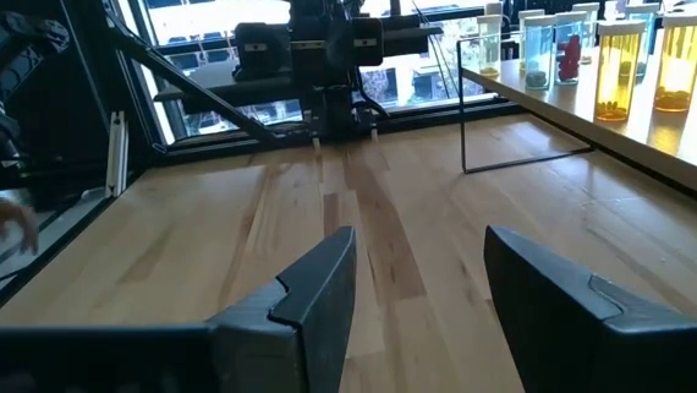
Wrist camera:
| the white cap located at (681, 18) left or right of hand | right |
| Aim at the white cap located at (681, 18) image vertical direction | up |
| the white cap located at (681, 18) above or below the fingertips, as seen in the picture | above |
